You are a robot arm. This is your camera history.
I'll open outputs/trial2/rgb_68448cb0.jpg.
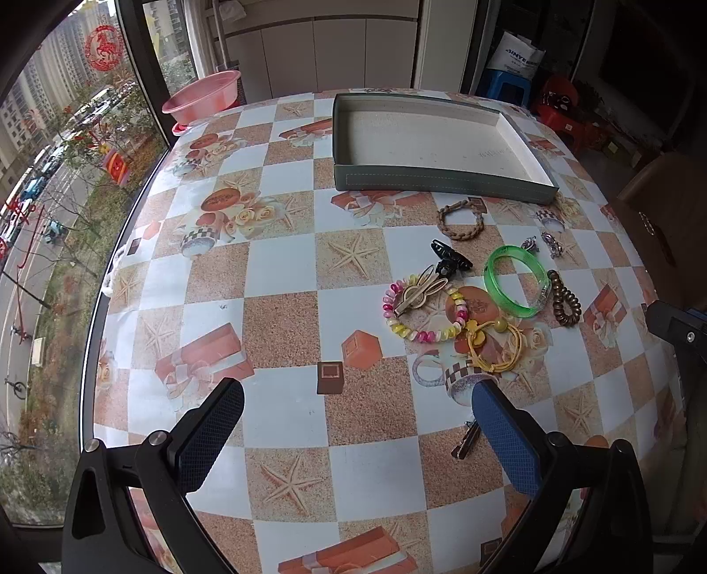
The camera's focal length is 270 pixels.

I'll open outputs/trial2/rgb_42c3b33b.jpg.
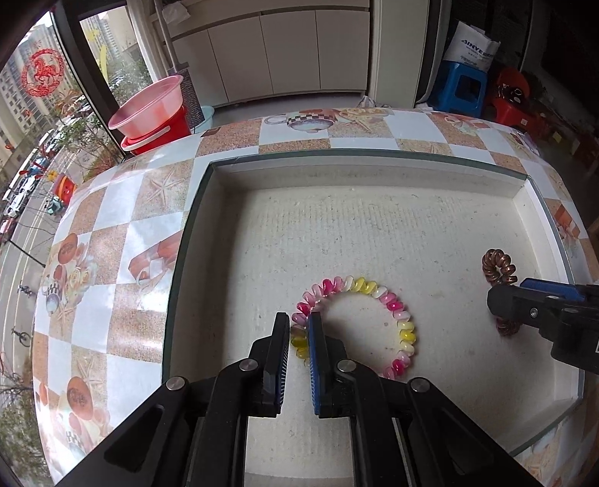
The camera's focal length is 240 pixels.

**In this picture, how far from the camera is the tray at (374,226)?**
0.159m

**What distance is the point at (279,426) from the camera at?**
0.103m

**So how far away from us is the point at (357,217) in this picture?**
0.163m

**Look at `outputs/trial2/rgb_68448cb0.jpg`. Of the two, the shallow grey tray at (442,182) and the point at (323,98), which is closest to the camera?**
the shallow grey tray at (442,182)

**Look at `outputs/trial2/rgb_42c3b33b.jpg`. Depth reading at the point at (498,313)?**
0.100m

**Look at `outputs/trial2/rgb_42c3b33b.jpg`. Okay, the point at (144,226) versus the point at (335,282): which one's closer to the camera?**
the point at (335,282)

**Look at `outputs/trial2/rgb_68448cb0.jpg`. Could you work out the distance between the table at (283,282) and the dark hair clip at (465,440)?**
0.198m

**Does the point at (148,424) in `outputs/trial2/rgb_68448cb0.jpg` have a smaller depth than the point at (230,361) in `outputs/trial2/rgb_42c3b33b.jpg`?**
no

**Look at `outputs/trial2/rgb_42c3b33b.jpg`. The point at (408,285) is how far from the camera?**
0.136m

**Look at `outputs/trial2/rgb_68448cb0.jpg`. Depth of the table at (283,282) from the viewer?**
0.235m

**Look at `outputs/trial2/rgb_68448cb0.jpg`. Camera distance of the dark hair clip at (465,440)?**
0.170m

